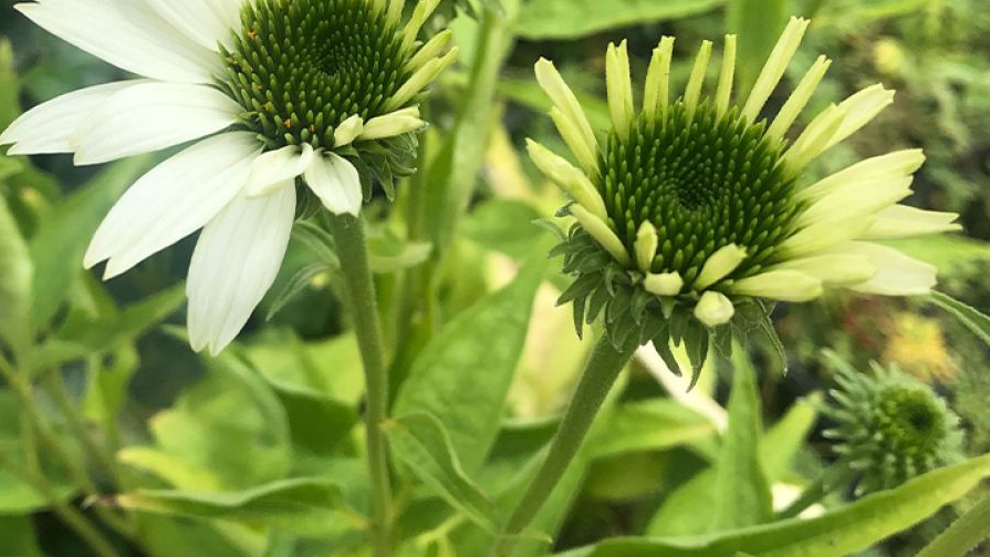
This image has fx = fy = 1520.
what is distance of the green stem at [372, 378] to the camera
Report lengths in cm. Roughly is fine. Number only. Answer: 25
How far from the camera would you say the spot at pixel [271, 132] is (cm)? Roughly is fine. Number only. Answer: 23
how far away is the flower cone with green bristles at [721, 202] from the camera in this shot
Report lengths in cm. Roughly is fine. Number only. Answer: 22
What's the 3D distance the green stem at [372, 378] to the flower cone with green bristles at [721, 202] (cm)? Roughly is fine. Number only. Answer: 7
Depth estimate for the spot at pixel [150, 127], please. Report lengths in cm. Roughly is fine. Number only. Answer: 21
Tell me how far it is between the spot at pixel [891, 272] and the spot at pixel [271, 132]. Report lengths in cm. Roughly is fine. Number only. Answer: 9
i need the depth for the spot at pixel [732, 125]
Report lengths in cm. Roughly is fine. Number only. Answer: 23
